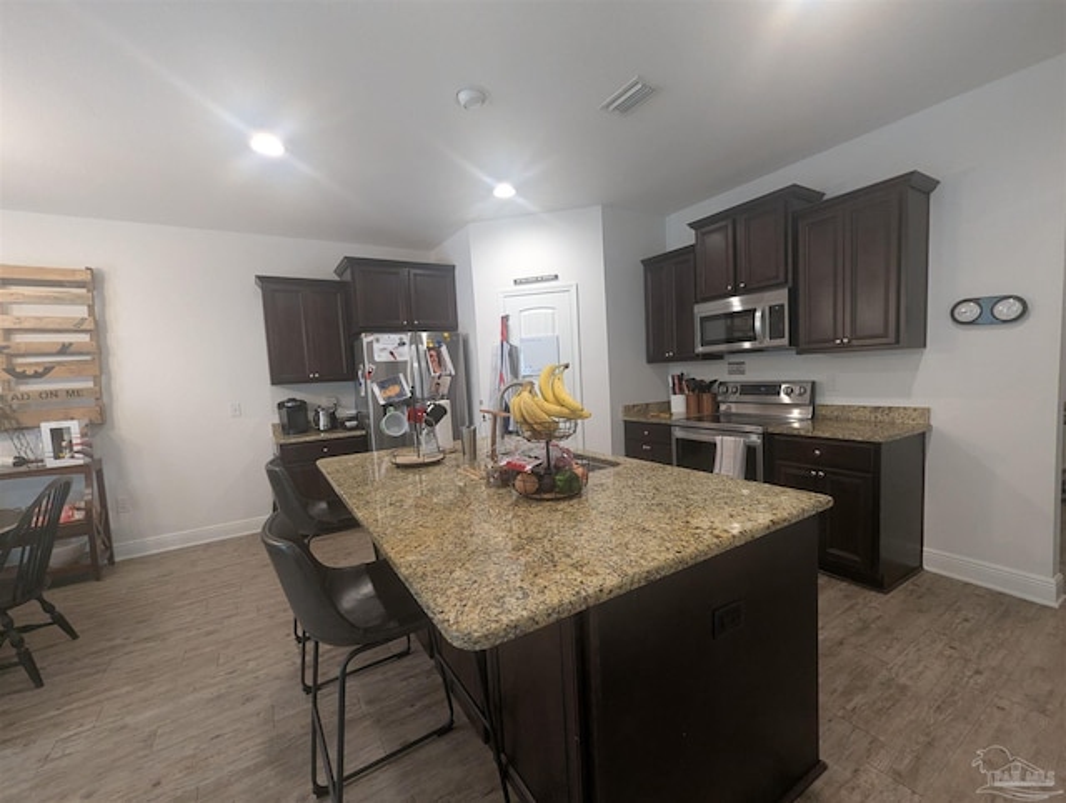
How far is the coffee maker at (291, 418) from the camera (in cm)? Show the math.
Endpoints: (293, 397), (293, 434)
Physical size ≈ 33.6 cm
Apparent size = 434 - 397 = 37 px
Focal length ≈ 440 px
Distance from the camera = focal length × physical size / apparent size = 440 × 33.6 / 37 = 399.6 cm
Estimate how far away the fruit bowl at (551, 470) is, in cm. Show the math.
Endpoints: (504, 467), (587, 468)
Physical size ≈ 26.6 cm
Apparent size = √((587 - 504)² + (468 - 467)²) = 83 px
Distance from the camera = focal length × physical size / apparent size = 440 × 26.6 / 83 = 141.0 cm
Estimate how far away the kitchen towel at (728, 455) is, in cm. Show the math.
Endpoints: (730, 436), (730, 477)
Physical size ≈ 27.4 cm
Apparent size = 477 - 436 = 41 px
Distance from the camera = focal length × physical size / apparent size = 440 × 27.4 / 41 = 294.0 cm
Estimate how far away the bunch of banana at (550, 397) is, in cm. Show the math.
Endpoints: (510, 401), (590, 415)
Physical size ≈ 25.9 cm
Apparent size = √((590 - 510)² + (415 - 401)²) = 81 px
Distance from the camera = focal length × physical size / apparent size = 440 × 25.9 / 81 = 140.7 cm
